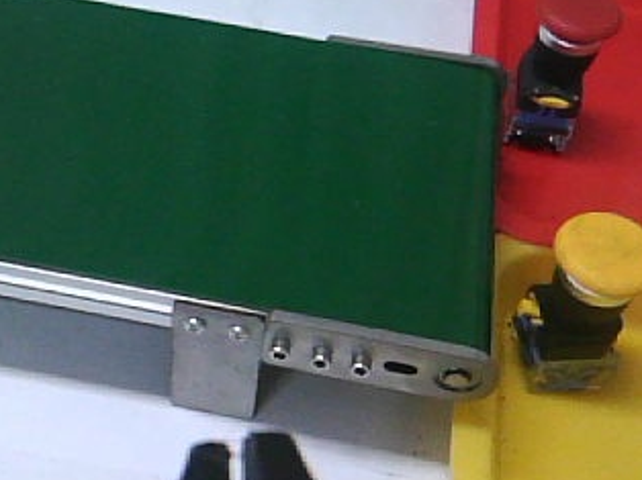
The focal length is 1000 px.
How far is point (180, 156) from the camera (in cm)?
39.3
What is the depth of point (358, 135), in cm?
40.6
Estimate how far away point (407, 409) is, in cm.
40.6
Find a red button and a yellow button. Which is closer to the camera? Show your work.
Red button: at (579, 15), depth ≈ 44.8 cm
Yellow button: at (612, 260), depth ≈ 36.1 cm
Comparison: 36.1 < 44.8
Closer to the camera: yellow button
